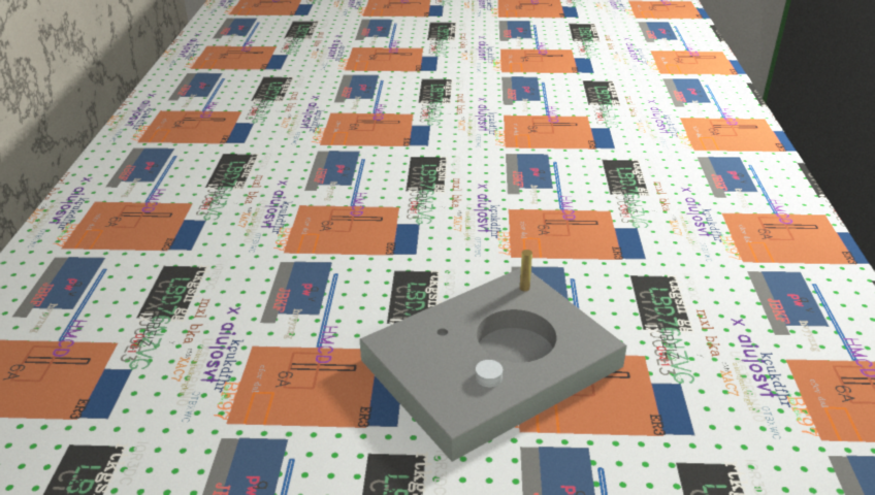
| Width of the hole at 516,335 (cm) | 5 cm |
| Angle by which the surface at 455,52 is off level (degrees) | 0 deg |
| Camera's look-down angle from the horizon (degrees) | 35 deg |
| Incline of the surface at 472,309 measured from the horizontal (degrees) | 0 deg |
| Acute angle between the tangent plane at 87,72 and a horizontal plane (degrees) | 90 deg |
